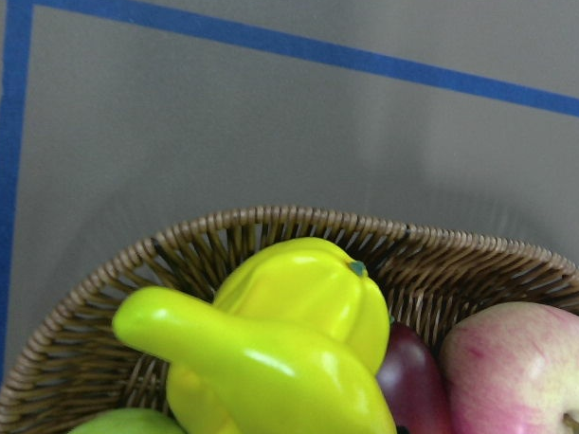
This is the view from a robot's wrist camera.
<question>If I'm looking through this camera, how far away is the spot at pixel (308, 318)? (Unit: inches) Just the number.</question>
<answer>5.5</answer>
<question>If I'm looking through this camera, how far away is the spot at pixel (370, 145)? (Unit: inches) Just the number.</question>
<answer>8.8</answer>
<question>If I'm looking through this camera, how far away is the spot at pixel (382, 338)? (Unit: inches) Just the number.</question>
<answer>6.1</answer>
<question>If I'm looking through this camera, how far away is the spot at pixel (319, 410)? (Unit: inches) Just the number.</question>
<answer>4.4</answer>
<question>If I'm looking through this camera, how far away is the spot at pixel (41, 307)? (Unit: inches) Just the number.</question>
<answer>7.9</answer>
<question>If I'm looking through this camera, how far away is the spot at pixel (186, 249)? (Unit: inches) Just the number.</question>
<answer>7.1</answer>
